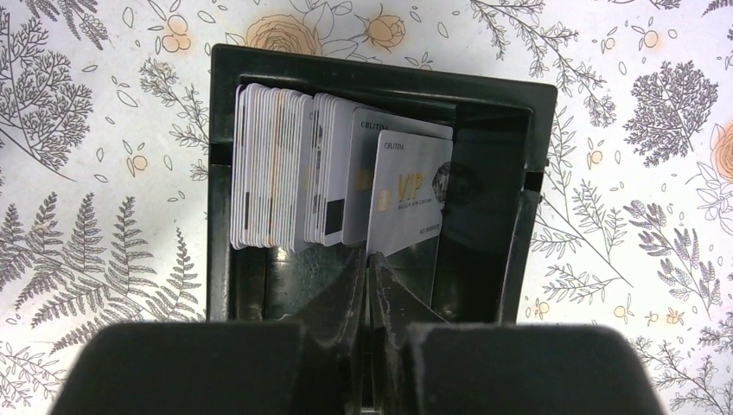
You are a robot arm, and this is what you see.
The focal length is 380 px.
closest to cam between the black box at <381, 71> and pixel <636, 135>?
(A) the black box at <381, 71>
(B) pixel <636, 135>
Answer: A
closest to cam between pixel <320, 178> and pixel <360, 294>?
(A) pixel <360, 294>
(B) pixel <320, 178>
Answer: A
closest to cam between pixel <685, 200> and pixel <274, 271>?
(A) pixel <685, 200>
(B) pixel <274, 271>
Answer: B
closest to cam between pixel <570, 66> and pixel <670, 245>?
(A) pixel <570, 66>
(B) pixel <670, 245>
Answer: A
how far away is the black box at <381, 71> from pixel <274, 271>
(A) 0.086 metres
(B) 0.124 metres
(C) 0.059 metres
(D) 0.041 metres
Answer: B
